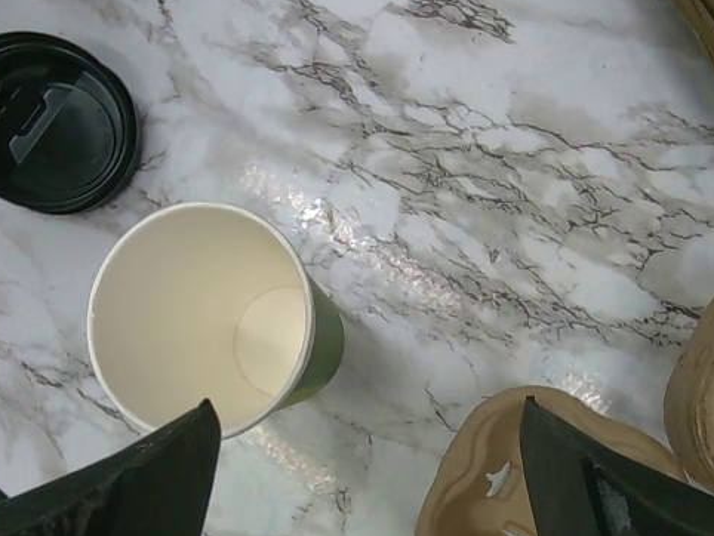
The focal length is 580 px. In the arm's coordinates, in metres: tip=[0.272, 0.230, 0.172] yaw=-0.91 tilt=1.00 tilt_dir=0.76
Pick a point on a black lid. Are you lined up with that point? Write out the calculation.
Black lid: at (42, 125)
Going straight down, the gripper lands at: (425, 416)
Error right in the image ≈ -0.216 m
Error up in the image ≈ 0.168 m
Image right, in the arm's axes = (cos(yaw), sin(yaw)) = (cos(-0.91), sin(-0.91)) = (0.614, -0.790)
Image up, in the arm's axes = (-sin(yaw), cos(yaw)) = (0.790, 0.614)
Move = error right * image right + error up * image up = -0.216 * (0.614, -0.790) + 0.168 * (0.790, 0.614) = (0.000, 0.274) m
Goal = tip + move = (0.272, 0.230) + (0.000, 0.274) = (0.272, 0.504) m
Distance to move = sqrt(0.000^2 + 0.274^2) = 0.274 m
Lined up (within 0.02 m)? 0.274 >= 0.02, so no
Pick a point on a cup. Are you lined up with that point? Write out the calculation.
Cup: at (206, 307)
Going straight down, the gripper lands at: (425, 416)
Error right in the image ≈ -0.101 m
Error up in the image ≈ 0.054 m
Image right, in the arm's axes = (cos(yaw), sin(yaw)) = (cos(-0.91), sin(-0.91)) = (0.614, -0.790)
Image up, in the arm's axes = (-sin(yaw), cos(yaw)) = (0.790, 0.614)
Move = error right * image right + error up * image up = -0.101 * (0.614, -0.790) + 0.054 * (0.790, 0.614) = (-0.019, 0.113) m
Goal = tip + move = (0.272, 0.230) + (-0.019, 0.113) = (0.253, 0.343) m
Distance to move = sqrt((-0.019)^2 + 0.113^2) = 0.115 m
Lined up (within 0.02 m)? 0.115 >= 0.02, so no
